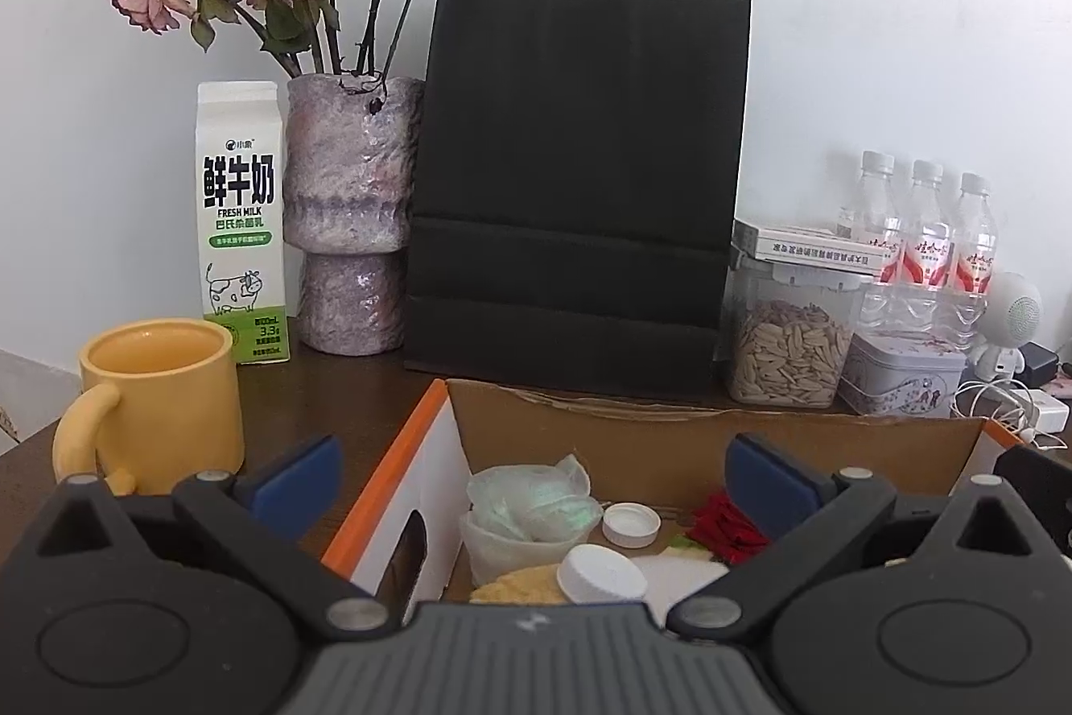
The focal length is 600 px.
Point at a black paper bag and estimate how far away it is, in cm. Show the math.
Location: (578, 172)
Endpoints: (421, 123), (738, 159)
Size in the image = sqrt((738 - 421)^2 + (159 - 123)^2) = 319 px
Actual size ≈ 24.9 cm
Depth = focal length * actual size / size in the image = 600 * 24.9 / 319 = 46.8 cm
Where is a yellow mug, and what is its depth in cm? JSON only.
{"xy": [161, 398], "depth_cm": 25.8}
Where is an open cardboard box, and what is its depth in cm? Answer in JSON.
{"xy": [698, 438], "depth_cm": 29.5}
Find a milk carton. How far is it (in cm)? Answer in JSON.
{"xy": [241, 221], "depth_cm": 43.5}
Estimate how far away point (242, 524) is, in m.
0.076
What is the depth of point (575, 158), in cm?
45.5
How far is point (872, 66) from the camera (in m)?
0.508
